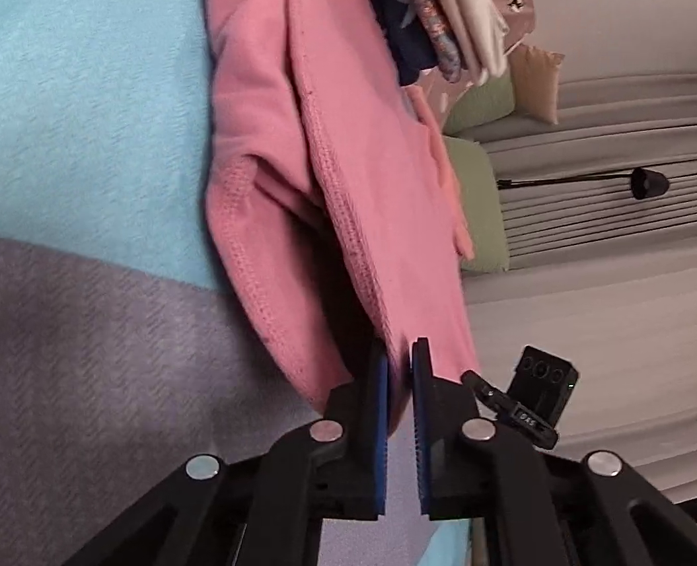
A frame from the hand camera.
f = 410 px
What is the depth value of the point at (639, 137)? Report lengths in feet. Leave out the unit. 4.5
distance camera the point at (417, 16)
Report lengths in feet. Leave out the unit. 0.9
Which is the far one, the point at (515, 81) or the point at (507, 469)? point at (515, 81)
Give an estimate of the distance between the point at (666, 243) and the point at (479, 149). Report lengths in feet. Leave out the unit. 2.8
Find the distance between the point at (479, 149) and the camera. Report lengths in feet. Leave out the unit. 4.9
